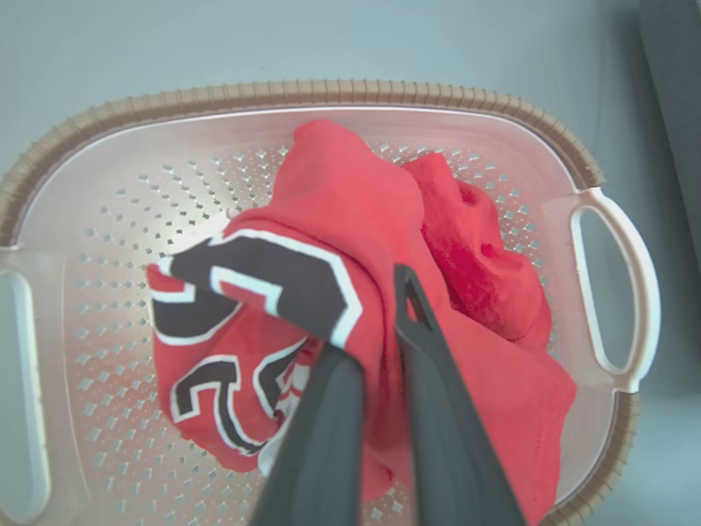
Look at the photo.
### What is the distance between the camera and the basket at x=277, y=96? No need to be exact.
~7 inches

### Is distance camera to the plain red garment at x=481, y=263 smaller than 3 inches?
No

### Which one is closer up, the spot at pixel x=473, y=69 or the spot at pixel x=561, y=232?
The spot at pixel x=561, y=232

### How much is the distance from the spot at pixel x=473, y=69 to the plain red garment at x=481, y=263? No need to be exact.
~11 inches

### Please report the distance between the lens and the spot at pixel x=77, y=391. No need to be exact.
~7 inches

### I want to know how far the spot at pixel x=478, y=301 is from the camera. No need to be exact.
~8 inches

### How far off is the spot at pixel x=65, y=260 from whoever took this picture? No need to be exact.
~7 inches

